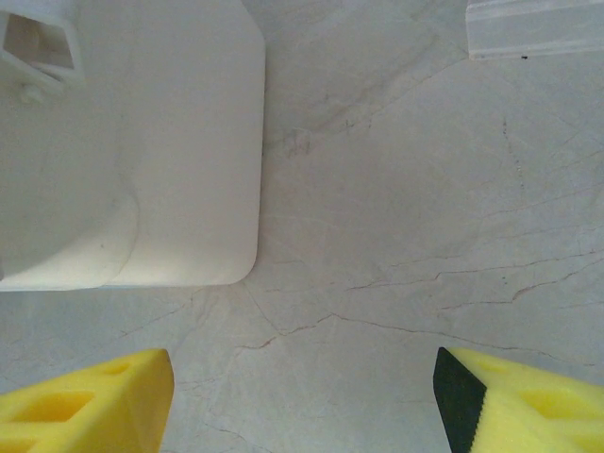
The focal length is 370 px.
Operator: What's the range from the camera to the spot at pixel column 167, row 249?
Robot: About 17.1 centimeters from the camera.
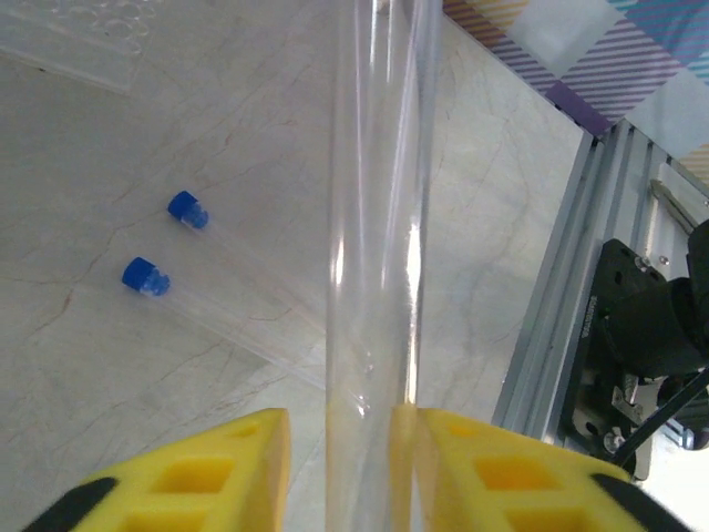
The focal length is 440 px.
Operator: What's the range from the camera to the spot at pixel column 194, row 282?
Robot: About 23.9 centimeters from the camera.
